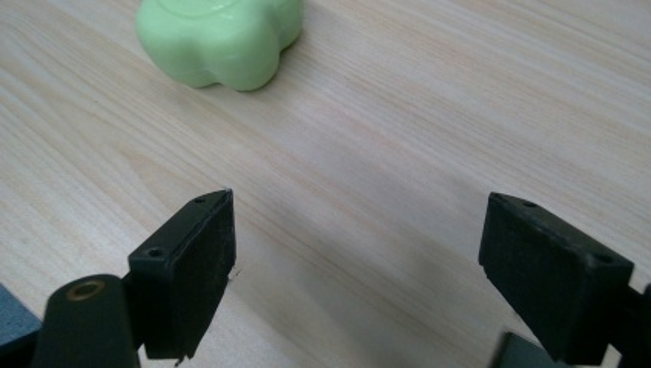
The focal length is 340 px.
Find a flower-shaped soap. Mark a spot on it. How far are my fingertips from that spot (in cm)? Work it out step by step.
Where the fingertips would meet: pixel (351, 203), depth ≈ 11.2 cm
Flower-shaped soap: pixel (214, 42), depth ≈ 11.7 cm
Forward = object depth − fingertip depth = 11.7 − 11.2 = 0.5 cm
Right of the fingertips ≈ -4.8 cm
Down from the fingertips ≈ -5.6 cm
Total distance = √(forward² + right² + down²) = √(0.5² + (-4.8)² + (-5.6)²) = 7.4 cm
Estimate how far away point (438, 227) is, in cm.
12.8
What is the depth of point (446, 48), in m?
0.148
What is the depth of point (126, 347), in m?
0.048
